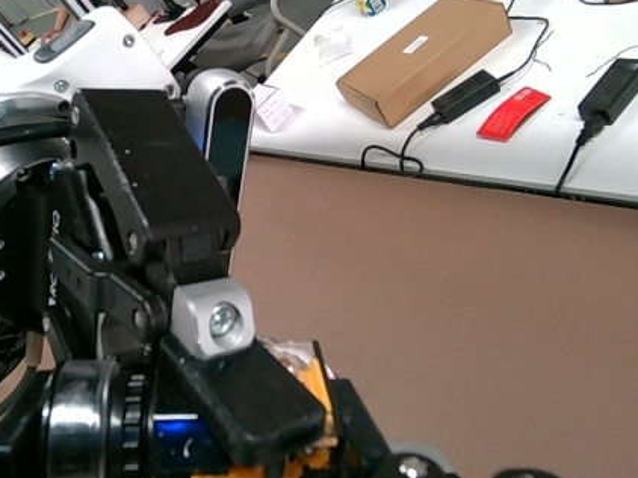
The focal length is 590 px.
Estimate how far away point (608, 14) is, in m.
0.960
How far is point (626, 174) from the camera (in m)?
0.738
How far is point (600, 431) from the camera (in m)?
0.563
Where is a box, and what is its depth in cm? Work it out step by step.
Location: (461, 27)
Edges: (358, 108), (494, 2)
Apparent size = sqrt((494 - 358)^2 + (108 - 2)^2) = 172 px
Physical size ≈ 30.7 cm
Distance from the camera = focal length * physical size / apparent size = 590 * 30.7 / 172 = 105.3 cm
